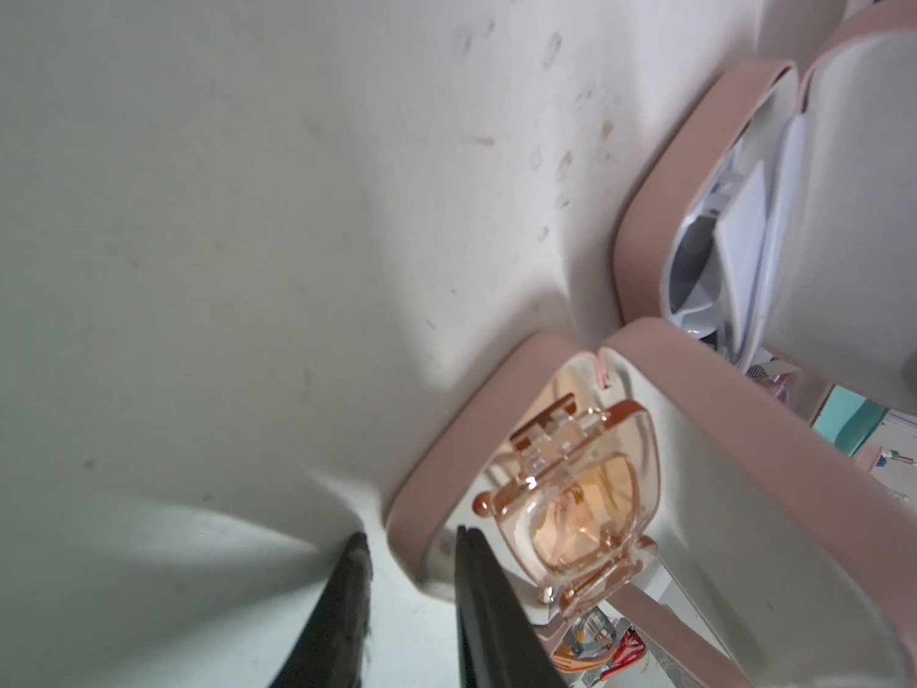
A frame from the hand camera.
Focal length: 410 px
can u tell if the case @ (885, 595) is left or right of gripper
right
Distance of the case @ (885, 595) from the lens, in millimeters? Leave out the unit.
64
